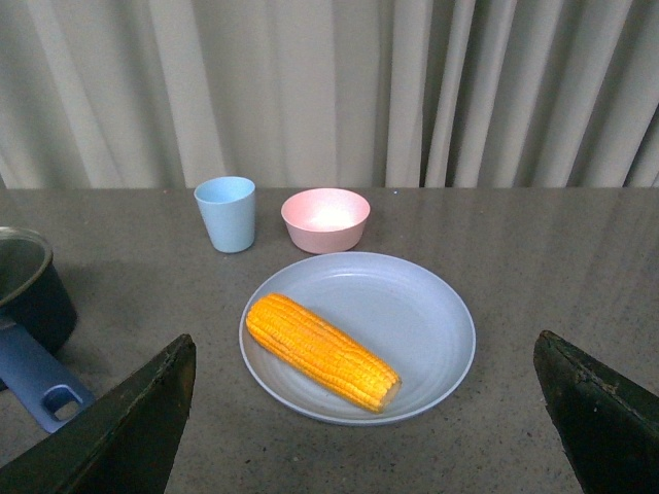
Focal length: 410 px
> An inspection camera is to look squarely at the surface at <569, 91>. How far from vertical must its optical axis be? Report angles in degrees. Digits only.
86
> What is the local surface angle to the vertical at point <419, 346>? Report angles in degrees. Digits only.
88
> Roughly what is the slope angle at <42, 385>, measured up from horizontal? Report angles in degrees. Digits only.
11
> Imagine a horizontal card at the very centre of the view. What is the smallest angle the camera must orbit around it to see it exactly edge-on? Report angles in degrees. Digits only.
33
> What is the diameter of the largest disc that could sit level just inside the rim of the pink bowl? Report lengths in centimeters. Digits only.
11.0
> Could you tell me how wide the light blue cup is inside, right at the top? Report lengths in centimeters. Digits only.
6.7
